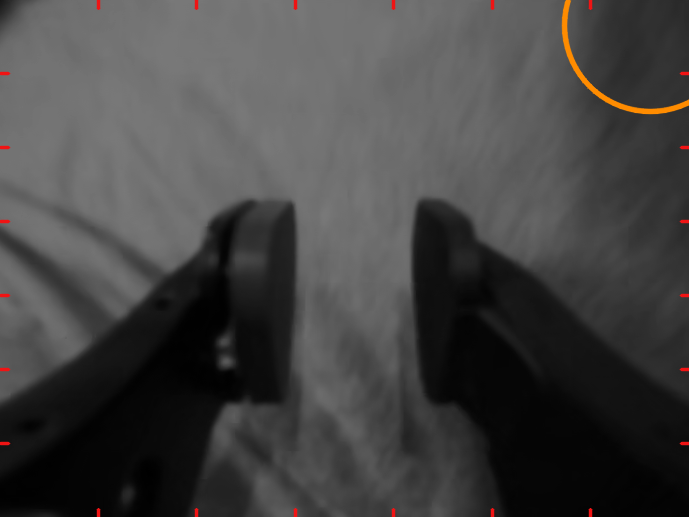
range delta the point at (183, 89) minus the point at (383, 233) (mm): 39
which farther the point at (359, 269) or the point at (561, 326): point at (359, 269)
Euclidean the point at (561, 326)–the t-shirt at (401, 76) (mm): 116
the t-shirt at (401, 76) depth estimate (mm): 163
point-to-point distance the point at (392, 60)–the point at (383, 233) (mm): 60
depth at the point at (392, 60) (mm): 164
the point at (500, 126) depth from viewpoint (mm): 149
